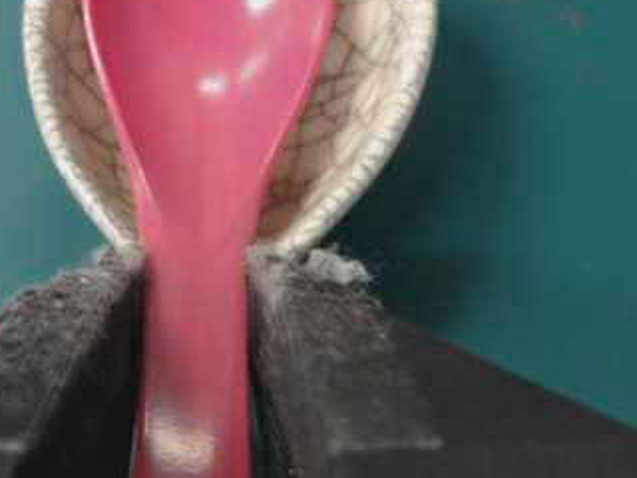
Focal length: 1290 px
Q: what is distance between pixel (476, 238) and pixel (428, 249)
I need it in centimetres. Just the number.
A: 0.8
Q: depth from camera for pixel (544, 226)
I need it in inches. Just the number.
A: 8.3
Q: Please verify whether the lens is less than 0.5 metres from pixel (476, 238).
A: Yes.
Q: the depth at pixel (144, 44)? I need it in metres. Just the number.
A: 0.194
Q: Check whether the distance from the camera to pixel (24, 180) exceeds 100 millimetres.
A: Yes.
